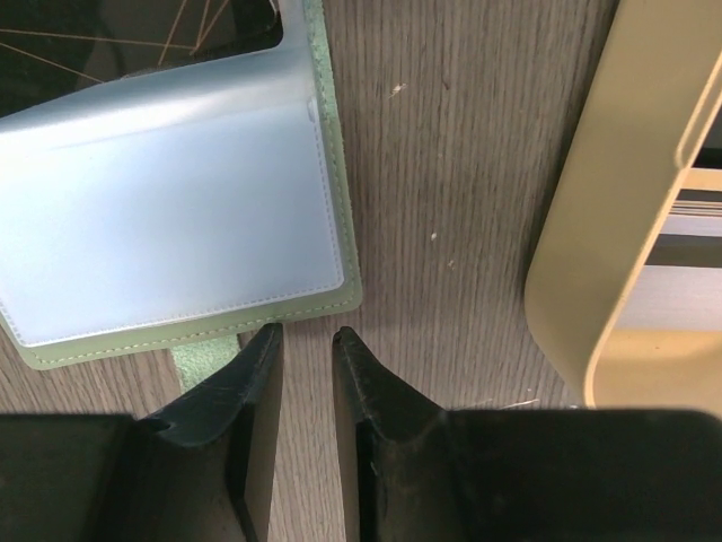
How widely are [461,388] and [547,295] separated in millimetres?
58

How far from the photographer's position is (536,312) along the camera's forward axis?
0.491ft

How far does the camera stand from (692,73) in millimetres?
99

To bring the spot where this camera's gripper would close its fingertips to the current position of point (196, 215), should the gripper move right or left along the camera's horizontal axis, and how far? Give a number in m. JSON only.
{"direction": "left", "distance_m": 0.025}

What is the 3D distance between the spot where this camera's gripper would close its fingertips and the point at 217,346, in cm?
2.9

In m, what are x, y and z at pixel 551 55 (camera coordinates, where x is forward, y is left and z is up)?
(0.130, -0.048, 0.055)

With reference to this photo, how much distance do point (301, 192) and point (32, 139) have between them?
64 millimetres

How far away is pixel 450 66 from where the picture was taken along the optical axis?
126mm

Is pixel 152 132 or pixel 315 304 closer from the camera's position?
pixel 152 132

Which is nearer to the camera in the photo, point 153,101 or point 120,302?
point 153,101

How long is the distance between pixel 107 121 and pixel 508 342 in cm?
14.3

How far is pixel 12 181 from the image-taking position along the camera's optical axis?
110 mm

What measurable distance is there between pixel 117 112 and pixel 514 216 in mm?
112

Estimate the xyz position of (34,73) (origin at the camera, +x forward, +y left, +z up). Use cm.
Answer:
(9.4, 6.7, 4.1)

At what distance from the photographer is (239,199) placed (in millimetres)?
123

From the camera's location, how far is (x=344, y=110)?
126 mm

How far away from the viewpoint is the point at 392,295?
0.157m

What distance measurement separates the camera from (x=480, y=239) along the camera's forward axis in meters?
0.153

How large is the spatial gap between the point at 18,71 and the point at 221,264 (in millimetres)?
63

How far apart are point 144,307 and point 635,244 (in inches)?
4.87

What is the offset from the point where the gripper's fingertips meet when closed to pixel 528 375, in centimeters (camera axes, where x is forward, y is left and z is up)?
(3.9, -7.9, -1.9)

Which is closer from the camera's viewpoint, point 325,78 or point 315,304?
point 325,78

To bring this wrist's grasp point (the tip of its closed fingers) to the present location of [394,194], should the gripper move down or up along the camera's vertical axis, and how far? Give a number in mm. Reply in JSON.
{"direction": "up", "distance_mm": 41}

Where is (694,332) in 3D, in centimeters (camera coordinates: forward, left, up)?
(17.9, -11.5, -2.1)

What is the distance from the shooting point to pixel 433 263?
0.154 metres
